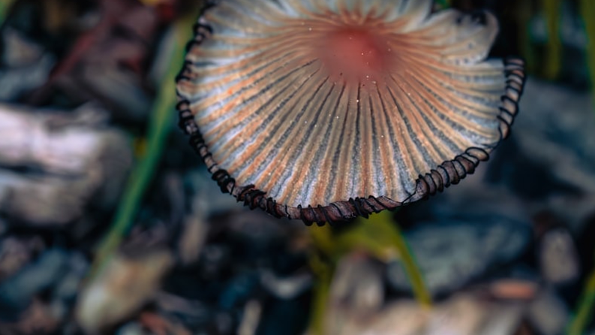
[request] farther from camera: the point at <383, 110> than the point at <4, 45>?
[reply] no
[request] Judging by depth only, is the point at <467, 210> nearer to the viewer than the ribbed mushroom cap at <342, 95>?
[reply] no
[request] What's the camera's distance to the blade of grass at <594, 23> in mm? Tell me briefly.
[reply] Roughly 86 mm.
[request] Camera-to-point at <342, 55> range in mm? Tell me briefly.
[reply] Estimated at 67 mm.
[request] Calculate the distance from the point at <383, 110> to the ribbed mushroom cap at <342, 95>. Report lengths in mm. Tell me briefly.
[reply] Close to 3 mm.
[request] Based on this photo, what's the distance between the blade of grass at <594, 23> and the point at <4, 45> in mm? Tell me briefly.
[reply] 54 mm or so.
